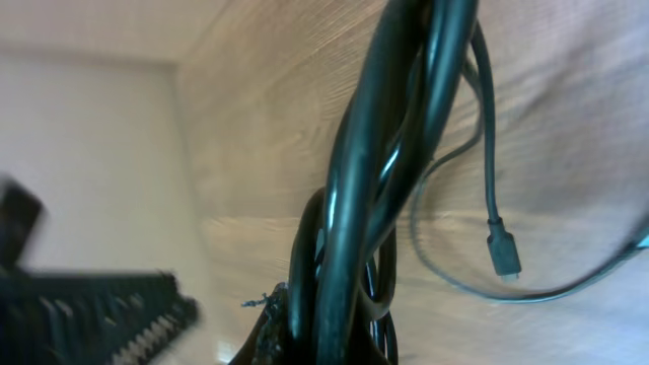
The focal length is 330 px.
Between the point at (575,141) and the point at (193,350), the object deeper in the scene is the point at (193,350).
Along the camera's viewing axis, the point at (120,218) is 29.7 inches out.
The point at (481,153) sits 11.1 inches from the camera.
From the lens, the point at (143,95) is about 31.8 inches away.
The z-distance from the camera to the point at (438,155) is 12.3 inches.
